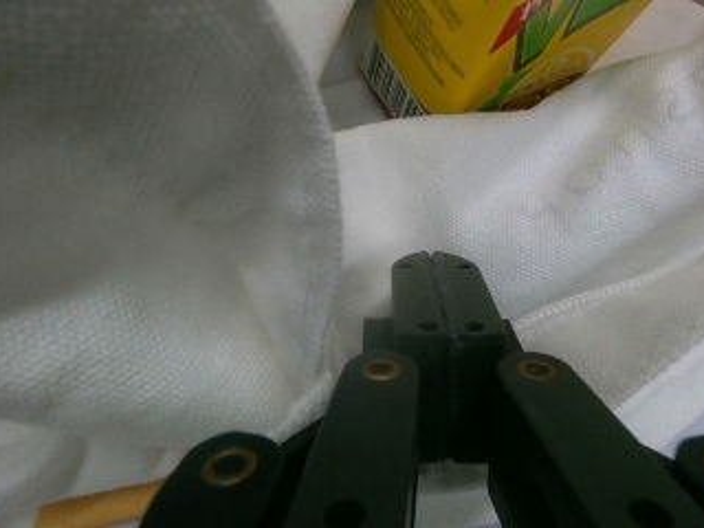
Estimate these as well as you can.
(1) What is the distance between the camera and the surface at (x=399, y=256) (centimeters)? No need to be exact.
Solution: 11cm
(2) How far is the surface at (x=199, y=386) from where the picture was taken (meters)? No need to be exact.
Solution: 0.08m
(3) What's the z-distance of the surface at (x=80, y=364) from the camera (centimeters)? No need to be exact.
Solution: 8cm
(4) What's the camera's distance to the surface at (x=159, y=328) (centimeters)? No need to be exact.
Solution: 8cm
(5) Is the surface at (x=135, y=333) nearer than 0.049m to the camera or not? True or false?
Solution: False
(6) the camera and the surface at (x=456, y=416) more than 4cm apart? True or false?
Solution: True
